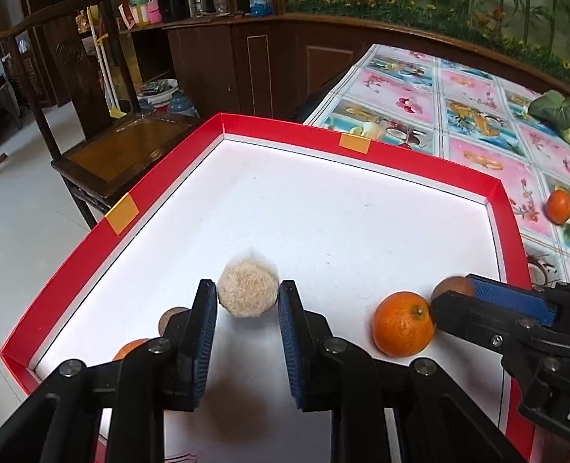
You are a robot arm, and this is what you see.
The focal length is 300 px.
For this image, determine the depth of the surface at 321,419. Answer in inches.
4.7
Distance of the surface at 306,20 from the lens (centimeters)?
112.8
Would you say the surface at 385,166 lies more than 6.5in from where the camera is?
Yes
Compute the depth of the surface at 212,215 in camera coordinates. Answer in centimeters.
20.6
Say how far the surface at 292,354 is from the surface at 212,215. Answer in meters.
0.141
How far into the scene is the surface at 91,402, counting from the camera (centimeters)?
5.9
